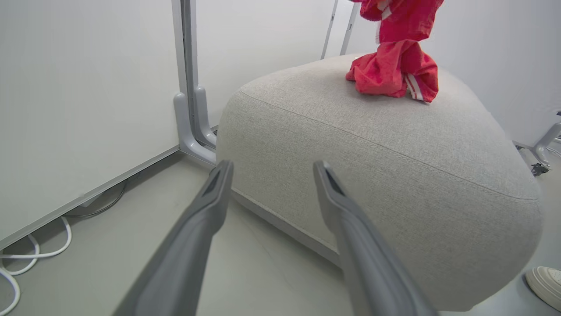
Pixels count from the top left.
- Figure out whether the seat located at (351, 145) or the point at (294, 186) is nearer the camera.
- The seat located at (351, 145), by the look of it.
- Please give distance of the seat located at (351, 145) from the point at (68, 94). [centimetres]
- The distance is about 50.2 cm.
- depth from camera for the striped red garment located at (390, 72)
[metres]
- Around 0.336 m.
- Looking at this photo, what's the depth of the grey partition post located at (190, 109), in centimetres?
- The camera is 65.9 cm from the grey partition post located at (190, 109).
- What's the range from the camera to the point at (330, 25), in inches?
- 51.7 in or so.
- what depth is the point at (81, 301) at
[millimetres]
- The point at (81, 301) sits about 365 mm away.
